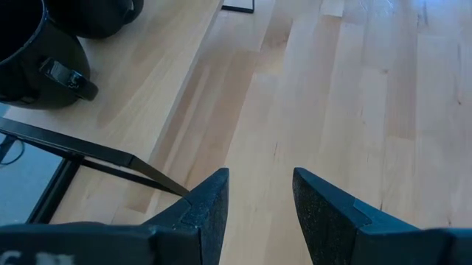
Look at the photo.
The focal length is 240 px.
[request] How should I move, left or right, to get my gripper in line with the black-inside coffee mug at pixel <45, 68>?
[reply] left
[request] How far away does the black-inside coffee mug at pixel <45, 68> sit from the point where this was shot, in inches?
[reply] 8.3
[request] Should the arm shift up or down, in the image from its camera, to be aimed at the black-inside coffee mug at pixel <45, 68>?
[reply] up
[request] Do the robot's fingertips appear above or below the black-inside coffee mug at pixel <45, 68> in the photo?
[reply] below
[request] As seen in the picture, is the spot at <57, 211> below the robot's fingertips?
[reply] yes
